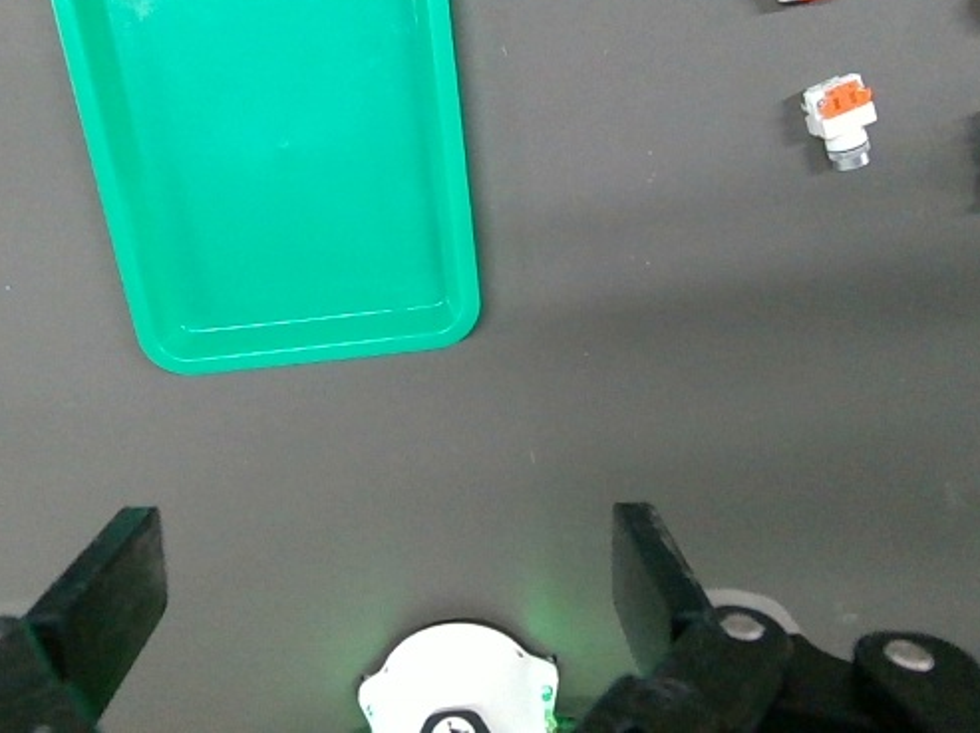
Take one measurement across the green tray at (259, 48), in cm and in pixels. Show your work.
Actual size ≈ 26.2 cm
Opposite edges: (89, 151), (458, 107)
Apparent size = sqrt((458 - 89)^2 + (151 - 107)^2) = 372 px
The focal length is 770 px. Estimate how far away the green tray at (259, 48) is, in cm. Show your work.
Distance = focal length * actual size / apparent size = 770 * 26.2 / 372 = 54.2 cm
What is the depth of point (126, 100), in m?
0.557
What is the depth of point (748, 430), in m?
0.648
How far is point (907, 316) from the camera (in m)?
0.616
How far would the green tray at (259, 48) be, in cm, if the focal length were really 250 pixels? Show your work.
Distance = focal length * actual size / apparent size = 250 * 26.2 / 372 = 17.6 cm
